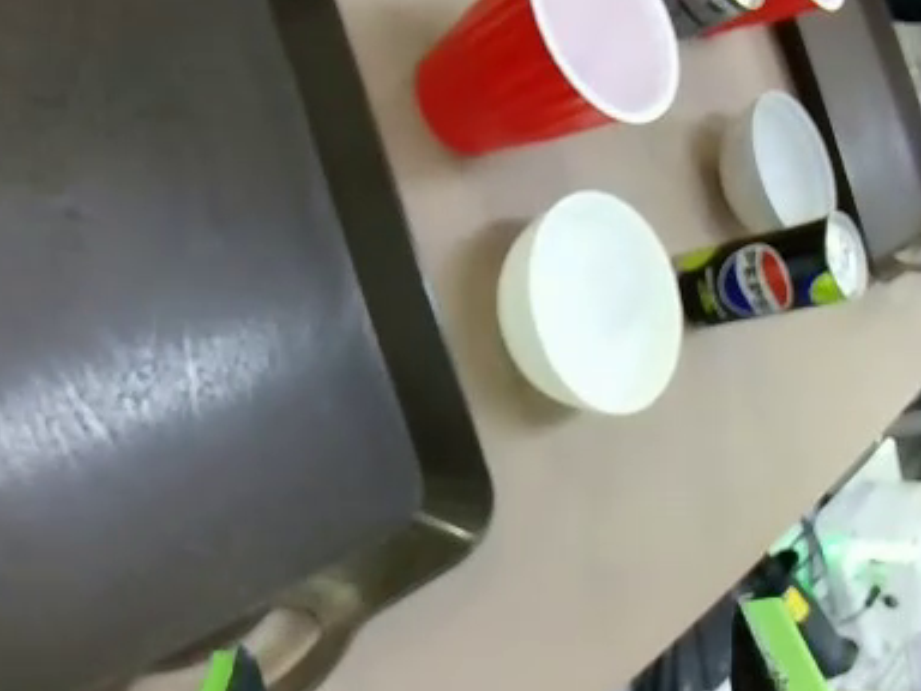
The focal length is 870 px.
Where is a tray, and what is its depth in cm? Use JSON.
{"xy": [87, 385], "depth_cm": 29.9}
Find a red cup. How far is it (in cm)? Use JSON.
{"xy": [502, 73], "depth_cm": 37.5}
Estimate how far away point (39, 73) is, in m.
0.304
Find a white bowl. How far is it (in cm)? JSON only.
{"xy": [588, 308], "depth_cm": 43.8}
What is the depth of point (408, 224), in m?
0.376
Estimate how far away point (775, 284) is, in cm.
48.3
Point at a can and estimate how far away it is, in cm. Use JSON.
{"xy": [811, 265], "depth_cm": 46.3}
